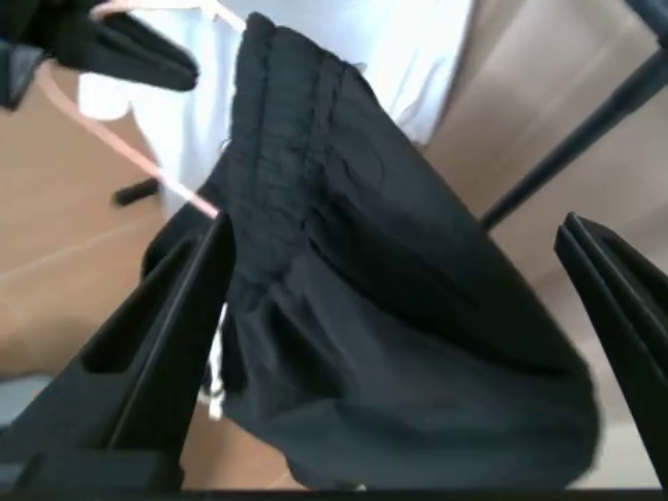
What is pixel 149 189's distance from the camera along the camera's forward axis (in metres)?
1.414

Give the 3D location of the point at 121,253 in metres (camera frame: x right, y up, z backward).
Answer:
(-0.601, -0.008, -1.327)

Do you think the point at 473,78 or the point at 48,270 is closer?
the point at 473,78

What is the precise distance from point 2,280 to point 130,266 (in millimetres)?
294

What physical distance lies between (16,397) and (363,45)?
2.940ft

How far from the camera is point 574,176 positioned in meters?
0.629

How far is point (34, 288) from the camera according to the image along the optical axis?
4.001 ft

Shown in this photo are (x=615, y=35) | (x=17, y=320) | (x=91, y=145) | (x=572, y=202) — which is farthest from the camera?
(x=91, y=145)

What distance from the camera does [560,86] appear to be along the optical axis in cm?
63.1

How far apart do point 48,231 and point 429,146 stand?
108.2 cm

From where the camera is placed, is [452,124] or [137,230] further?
[137,230]

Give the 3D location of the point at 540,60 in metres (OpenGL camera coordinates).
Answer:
(0.290, 0.268, -0.616)

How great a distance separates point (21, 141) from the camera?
4.566 feet

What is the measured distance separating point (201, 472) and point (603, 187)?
1065 millimetres

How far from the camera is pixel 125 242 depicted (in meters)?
1.346

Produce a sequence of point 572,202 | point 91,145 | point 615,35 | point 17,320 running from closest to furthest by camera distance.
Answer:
1. point 615,35
2. point 572,202
3. point 17,320
4. point 91,145

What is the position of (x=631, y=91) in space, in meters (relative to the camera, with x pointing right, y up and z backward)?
(0.209, 0.112, -0.304)

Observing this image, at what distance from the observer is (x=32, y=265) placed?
1246 millimetres

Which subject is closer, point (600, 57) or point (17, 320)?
point (600, 57)

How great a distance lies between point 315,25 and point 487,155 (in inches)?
14.94

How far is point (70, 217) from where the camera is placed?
133.3 centimetres

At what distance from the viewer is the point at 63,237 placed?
1303mm

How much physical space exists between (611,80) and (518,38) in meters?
0.137
